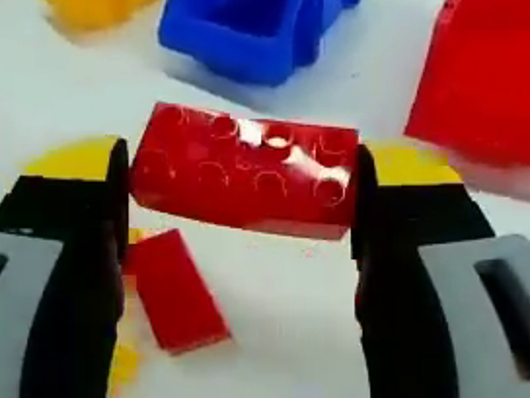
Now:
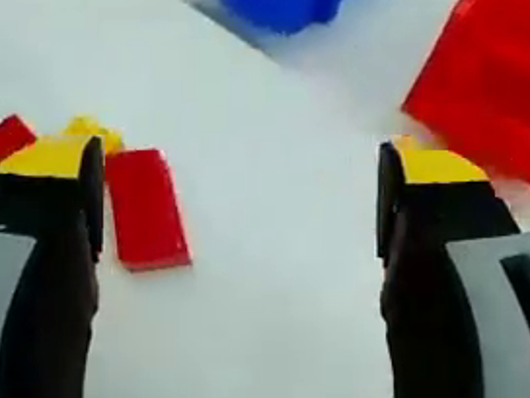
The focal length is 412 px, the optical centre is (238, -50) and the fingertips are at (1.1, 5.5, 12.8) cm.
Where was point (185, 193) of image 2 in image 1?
[209, 273]
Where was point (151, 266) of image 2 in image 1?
[190, 347]
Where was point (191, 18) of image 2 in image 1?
[176, 90]
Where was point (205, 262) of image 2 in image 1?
[244, 332]
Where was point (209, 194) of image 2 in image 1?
[231, 268]
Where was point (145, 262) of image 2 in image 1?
[183, 345]
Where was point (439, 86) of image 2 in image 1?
[437, 101]
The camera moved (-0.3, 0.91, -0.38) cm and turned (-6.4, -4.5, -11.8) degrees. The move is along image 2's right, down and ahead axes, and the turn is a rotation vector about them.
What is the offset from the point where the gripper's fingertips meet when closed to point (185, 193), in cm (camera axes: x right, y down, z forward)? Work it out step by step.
Same point in image 1: (209, 273)
Lens distortion: too large to triangulate
Depth ≈ 18.7 cm
Right of the camera ≈ -2.8 cm
Down from the camera ≈ 12.7 cm
Offset = (right, down, depth) − fingertips = (-2.8, 12.7, 18.7) − (1.1, 5.5, 12.8) = (-3.9, 7.2, 5.9) cm
If I closed now, would that point be between the fingertips? no
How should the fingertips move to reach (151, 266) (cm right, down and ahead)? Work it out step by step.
Same point in image 1: (190, 347)
Lens distortion: too large to triangulate
Depth ≈ 13.9 cm
Right of the camera ≈ -3.9 cm
Down from the camera ≈ 13.9 cm
Offset = (right, down, depth) − fingertips = (-3.9, 13.9, 13.9) − (1.1, 5.5, 12.8) = (-5.0, 8.4, 1.1) cm
If I closed now, would that point be between the fingertips? no
